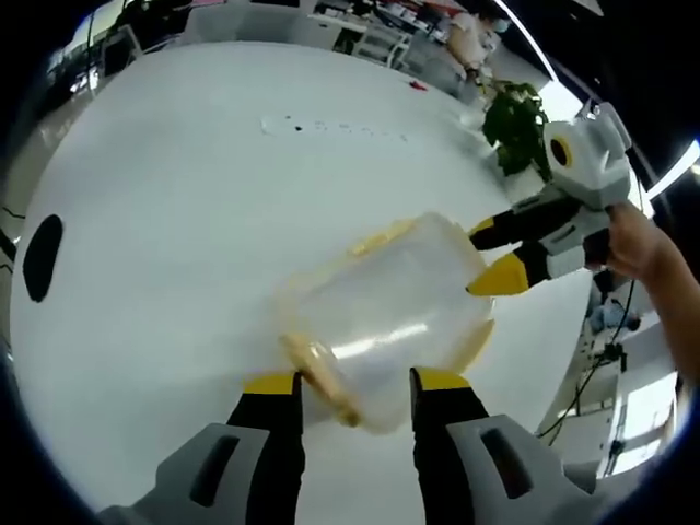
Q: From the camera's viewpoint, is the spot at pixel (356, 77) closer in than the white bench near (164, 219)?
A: No
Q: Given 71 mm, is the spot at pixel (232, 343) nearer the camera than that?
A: No
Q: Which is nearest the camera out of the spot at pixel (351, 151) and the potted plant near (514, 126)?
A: The spot at pixel (351, 151)
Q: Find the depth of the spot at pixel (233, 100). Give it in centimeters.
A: 26.6 cm
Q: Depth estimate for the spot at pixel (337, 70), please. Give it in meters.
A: 0.468 m
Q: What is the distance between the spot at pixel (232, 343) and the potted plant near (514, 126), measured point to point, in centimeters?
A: 67.7 cm
